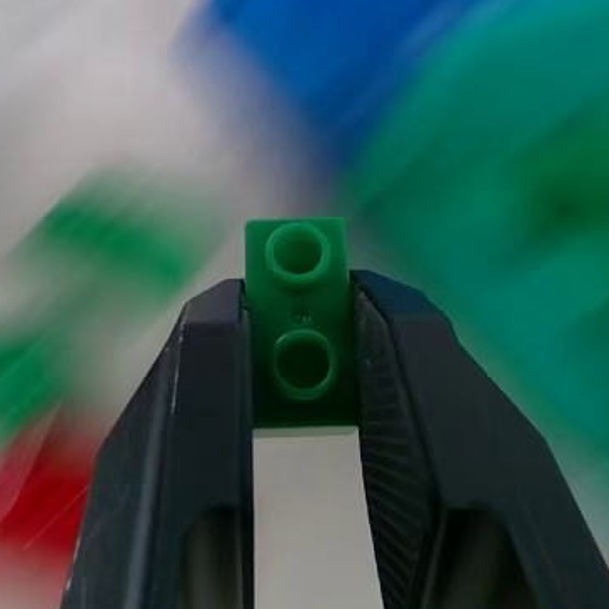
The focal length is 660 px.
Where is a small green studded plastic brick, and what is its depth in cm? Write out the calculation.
Pixel: (297, 292)
Edge pixels: (293, 221), (306, 426)
Span in pixels = √((306 - 293)² + (426 - 221)²) = 205 px
Real span ≈ 2.9 cm
Depth = focal length · real span / span in pixels = 660 · 2.9 / 205 = 9.3 cm
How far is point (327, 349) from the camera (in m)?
0.089
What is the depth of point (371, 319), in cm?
8.2
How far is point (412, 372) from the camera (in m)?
0.068
